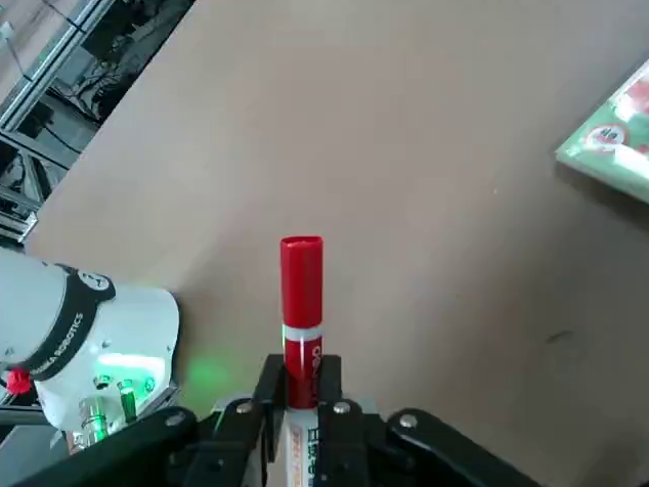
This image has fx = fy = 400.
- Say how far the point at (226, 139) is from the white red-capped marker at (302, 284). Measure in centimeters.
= 56.5
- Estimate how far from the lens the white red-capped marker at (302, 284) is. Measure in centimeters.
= 13.8
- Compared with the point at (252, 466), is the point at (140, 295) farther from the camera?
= yes
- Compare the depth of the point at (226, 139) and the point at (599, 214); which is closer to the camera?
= point at (599, 214)
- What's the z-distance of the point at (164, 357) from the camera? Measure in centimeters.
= 49.1
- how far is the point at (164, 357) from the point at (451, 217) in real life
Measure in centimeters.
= 37.9
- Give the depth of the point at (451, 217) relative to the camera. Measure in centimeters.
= 38.5
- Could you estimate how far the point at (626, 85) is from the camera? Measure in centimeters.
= 33.4
